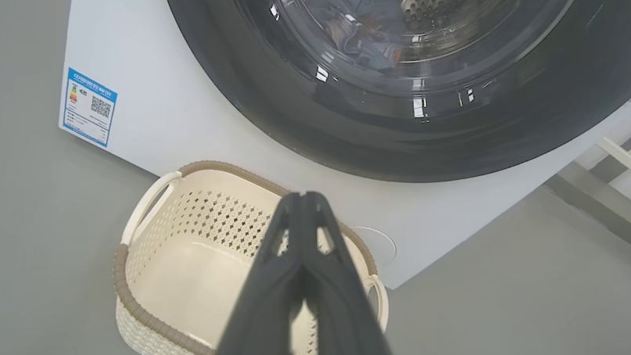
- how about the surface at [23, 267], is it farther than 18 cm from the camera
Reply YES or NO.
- YES
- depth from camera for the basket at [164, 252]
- 50.6 cm
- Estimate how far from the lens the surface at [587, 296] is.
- 95.5 cm
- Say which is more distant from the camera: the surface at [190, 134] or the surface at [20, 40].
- the surface at [20, 40]
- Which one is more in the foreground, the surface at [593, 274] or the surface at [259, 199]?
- the surface at [259, 199]
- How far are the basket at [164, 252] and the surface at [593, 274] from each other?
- 110.0 cm
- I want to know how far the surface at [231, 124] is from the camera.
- 46.3 cm
